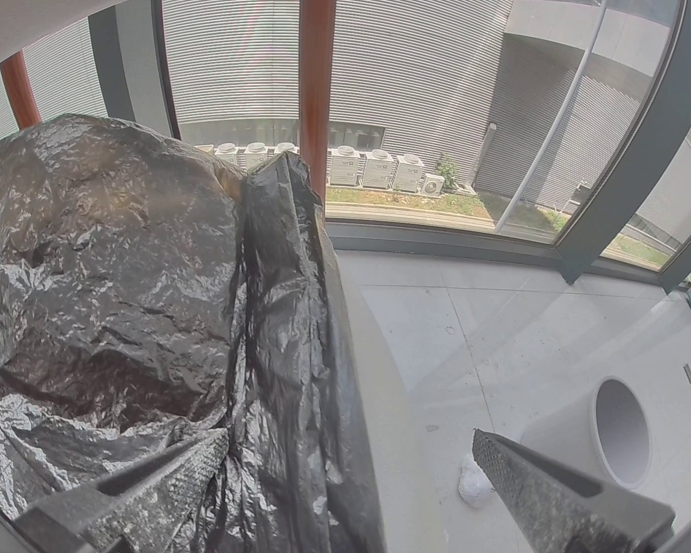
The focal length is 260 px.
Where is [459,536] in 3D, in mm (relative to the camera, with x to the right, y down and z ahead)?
(231, 503, 337)

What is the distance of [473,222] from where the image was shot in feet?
2.794

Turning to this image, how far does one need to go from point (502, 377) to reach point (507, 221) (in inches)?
22.04

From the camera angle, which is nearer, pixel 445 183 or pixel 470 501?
pixel 470 501

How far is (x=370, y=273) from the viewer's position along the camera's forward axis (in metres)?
0.764

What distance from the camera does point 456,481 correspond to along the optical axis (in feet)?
1.360

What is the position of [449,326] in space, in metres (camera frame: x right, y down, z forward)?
(0.285, 0.133, 0.675)

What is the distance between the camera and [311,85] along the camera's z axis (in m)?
0.192

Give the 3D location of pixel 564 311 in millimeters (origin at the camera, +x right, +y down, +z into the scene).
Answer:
(815, 108, 789)

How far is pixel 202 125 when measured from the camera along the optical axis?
55.8cm

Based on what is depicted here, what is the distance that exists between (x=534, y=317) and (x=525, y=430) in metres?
0.392

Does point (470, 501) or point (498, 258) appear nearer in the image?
point (470, 501)

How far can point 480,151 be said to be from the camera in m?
0.676

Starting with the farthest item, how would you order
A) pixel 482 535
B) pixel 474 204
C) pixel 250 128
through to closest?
pixel 474 204 > pixel 250 128 > pixel 482 535

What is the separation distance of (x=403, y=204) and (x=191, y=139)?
62.2 cm

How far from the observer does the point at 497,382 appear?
579 millimetres

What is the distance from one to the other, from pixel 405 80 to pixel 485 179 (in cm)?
38.6

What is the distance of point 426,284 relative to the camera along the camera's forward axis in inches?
30.28

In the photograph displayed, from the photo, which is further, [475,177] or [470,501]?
[475,177]

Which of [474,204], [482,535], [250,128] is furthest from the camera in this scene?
[474,204]

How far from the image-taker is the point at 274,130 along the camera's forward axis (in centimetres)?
60.2

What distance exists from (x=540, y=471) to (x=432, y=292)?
2.389 ft

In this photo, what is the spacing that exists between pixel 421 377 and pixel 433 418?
0.099m
